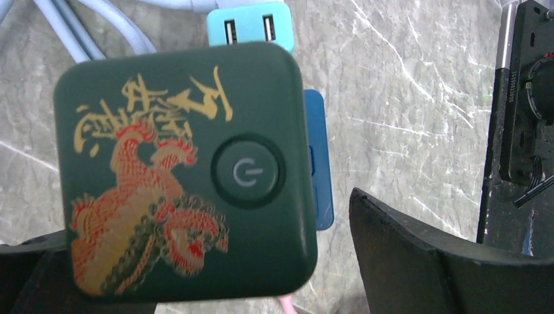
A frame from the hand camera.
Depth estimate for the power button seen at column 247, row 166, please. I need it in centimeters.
5.6 centimeters
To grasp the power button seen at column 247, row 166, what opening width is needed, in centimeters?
1.3 centimeters
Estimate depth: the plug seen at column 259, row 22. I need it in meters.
0.129 meters
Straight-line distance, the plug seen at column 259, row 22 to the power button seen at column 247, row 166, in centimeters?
9.7 centimeters
